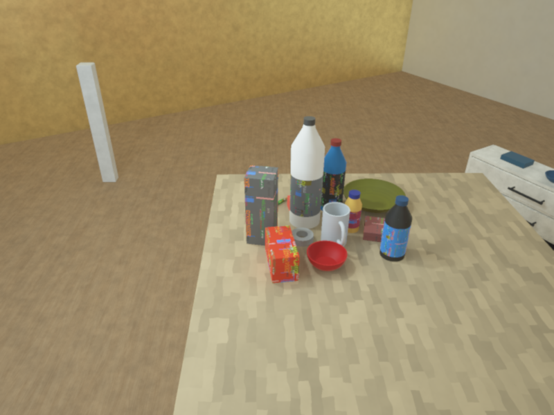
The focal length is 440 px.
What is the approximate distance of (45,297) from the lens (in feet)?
6.625

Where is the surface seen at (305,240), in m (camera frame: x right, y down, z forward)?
(0.076, 0.087, 1.163)

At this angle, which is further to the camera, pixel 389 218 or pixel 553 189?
pixel 553 189

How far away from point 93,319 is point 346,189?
1.268m

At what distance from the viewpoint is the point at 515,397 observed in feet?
2.610

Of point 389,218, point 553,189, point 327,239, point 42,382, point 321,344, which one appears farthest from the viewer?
point 553,189

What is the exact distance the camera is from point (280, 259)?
1.011 meters

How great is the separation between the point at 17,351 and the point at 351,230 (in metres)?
1.453

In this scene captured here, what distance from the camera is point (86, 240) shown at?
2395mm

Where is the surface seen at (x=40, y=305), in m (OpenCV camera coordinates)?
(-1.064, 0.441, 1.978)

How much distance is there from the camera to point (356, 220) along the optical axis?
1.205m

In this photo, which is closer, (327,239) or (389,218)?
(389,218)

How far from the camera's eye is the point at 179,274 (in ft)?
7.088

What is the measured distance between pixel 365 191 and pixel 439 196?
9.25 inches

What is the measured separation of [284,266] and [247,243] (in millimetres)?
185

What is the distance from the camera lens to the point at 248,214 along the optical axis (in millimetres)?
1128

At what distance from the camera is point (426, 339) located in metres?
0.908

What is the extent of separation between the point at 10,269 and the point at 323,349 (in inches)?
75.84

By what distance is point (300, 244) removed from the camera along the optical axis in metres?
1.168

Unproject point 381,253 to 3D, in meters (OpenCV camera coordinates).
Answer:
(0.270, 0.118, 1.132)

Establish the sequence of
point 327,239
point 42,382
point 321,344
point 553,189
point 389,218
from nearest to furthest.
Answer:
point 321,344, point 389,218, point 327,239, point 42,382, point 553,189

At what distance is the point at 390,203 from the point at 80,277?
5.130 feet

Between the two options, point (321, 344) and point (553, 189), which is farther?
point (553, 189)
